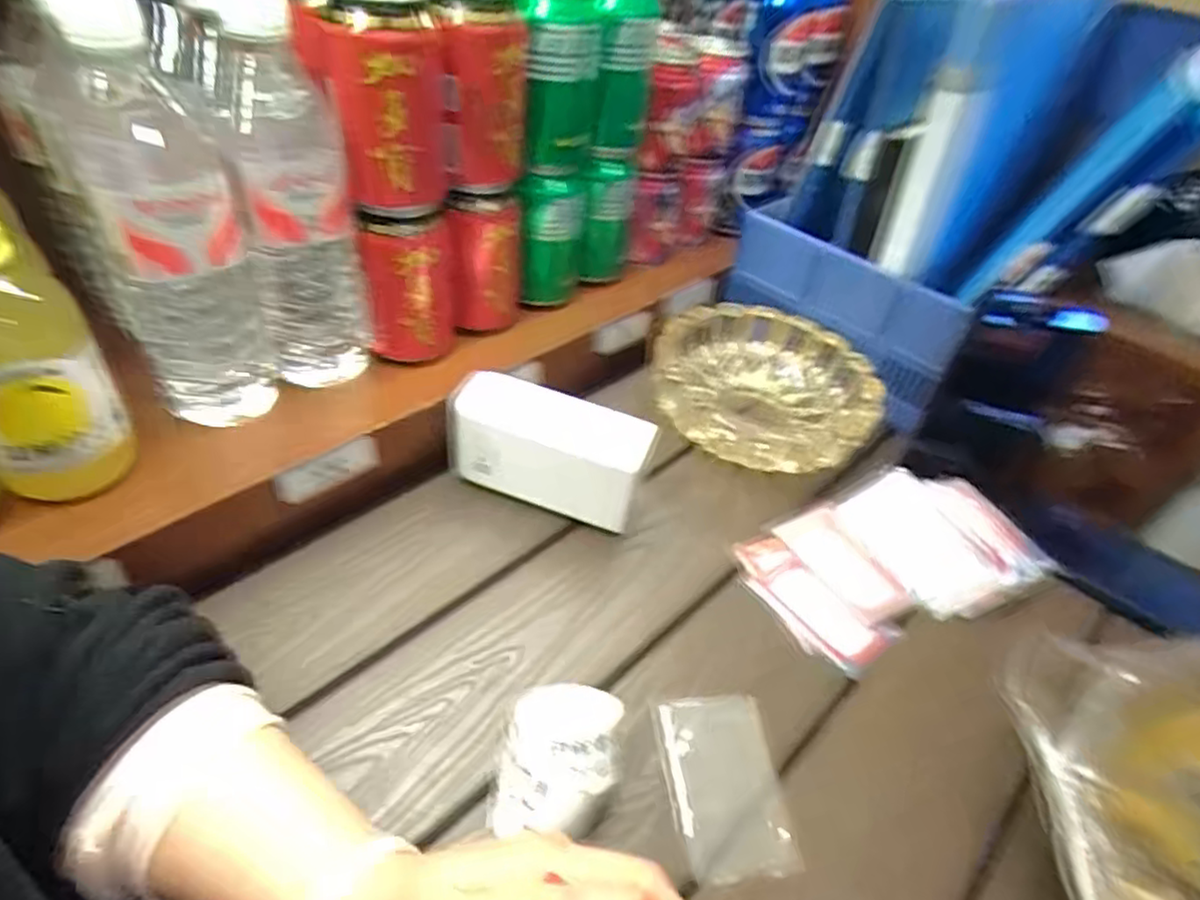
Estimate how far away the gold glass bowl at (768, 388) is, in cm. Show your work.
Opposite edges: (653, 349), (883, 422)
Actual size ≈ 20.5 cm
Size in the image = √((883 − 653)² + (422 − 349)²) = 241 px
Focal length ≈ 670 px
Depth = focal length × actual size ÷ size in the image = 670 × 20.5 ÷ 241 = 57.0 cm
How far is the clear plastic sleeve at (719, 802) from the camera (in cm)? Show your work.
Opposite edges: (694, 697), (747, 880)
Actual size ≈ 10.2 cm
Size in the image = √((747 − 694)² + (880 − 697)²) = 191 px
Depth = focal length × actual size ÷ size in the image = 670 × 10.2 ÷ 191 = 35.8 cm
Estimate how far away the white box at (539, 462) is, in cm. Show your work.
Opposite edges: (446, 410), (643, 475)
Actual size ≈ 14.5 cm
Size in the image = √((643 − 446)² + (475 − 410)²) = 207 px
Depth = focal length × actual size ÷ size in the image = 670 × 14.5 ÷ 207 = 46.9 cm
